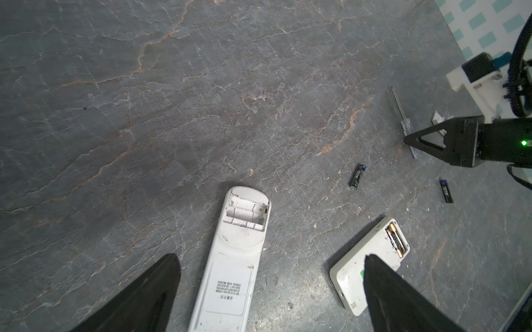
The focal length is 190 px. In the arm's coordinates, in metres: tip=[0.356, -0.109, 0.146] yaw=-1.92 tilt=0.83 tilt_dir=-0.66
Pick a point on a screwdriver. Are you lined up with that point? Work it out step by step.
Screwdriver: pixel (407, 125)
Where the gripper would land, going straight down: (232, 245)
Error right in the image ≈ 0.341 m
Error up in the image ≈ 0.197 m
Image right, in the arm's axes = (cos(yaw), sin(yaw)) = (cos(-1.92), sin(-1.92)) = (-0.342, -0.940)
Image up, in the arm's axes = (-sin(yaw), cos(yaw)) = (0.940, -0.342)
Move = error right × image right + error up × image up = 0.341 × (-0.342, -0.940) + 0.197 × (0.940, -0.342) = (0.069, -0.388) m
Target = tip + move = (0.356, -0.109) + (0.069, -0.388) = (0.425, -0.497) m
Length of the move = √(0.069² + (-0.388)²) = 0.394 m
Lined up (within 0.02 m)? 0.394 ≥ 0.02, so no
